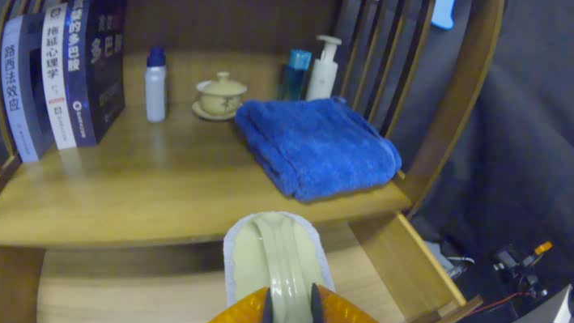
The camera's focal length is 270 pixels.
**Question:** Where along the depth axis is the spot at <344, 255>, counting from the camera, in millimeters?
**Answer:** From where the picture was taken, the spot at <344, 255> is about 365 millimeters away.

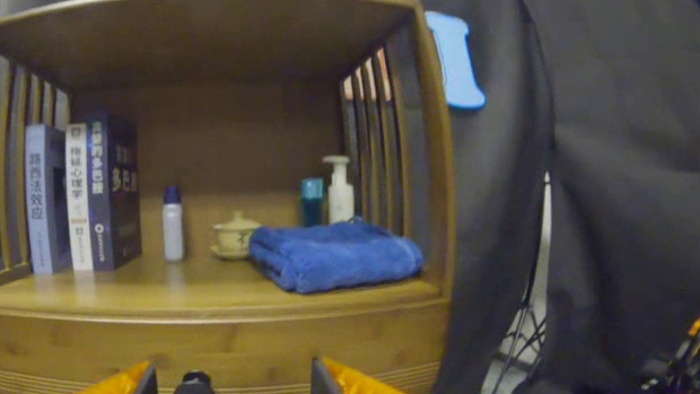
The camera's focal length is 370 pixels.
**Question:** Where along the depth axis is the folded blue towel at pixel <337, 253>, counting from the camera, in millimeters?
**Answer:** From where the picture was taken, the folded blue towel at pixel <337, 253> is about 399 millimeters away.

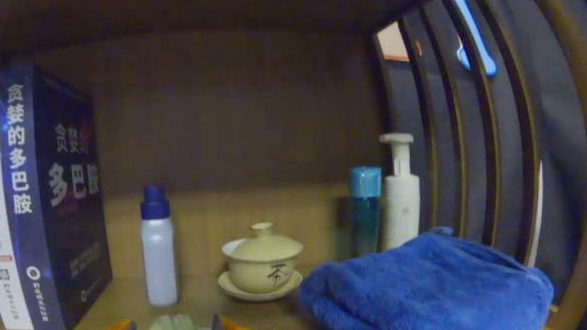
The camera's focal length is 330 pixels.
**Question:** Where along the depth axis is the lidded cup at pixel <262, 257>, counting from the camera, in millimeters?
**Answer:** From where the picture was taken, the lidded cup at pixel <262, 257> is about 300 millimeters away.

